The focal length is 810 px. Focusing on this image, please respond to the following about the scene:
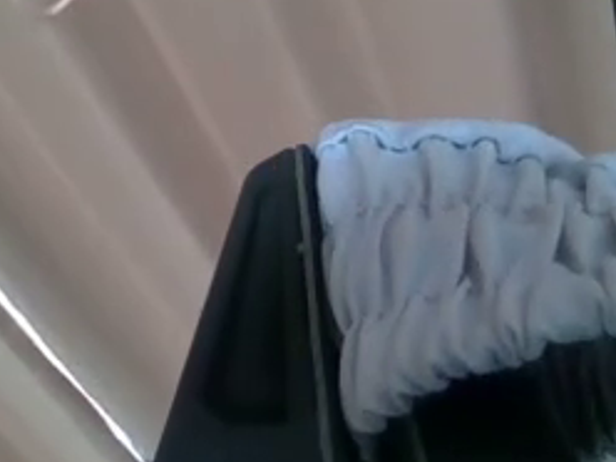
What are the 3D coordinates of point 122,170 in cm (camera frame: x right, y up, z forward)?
(-20.4, 6.6, 87.8)

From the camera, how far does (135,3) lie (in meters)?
0.801

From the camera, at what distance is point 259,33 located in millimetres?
848

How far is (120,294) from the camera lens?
0.984m

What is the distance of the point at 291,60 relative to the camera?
2.852 ft

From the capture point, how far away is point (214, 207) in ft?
3.101

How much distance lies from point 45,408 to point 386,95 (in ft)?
1.891

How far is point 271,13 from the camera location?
83.6 cm

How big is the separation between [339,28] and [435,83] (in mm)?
150

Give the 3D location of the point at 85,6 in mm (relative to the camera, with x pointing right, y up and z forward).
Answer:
(-215, 216, 765)

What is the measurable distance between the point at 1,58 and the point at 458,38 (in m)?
0.502

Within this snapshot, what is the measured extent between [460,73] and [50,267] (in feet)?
1.734

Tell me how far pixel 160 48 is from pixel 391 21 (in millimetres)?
262

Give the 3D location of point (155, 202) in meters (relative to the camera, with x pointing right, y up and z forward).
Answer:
(-0.174, 0.032, 0.905)

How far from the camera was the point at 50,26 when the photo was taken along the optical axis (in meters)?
0.767

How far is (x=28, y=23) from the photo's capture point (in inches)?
30.01

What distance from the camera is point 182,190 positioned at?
90.9cm

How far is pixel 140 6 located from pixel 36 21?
0.104 metres
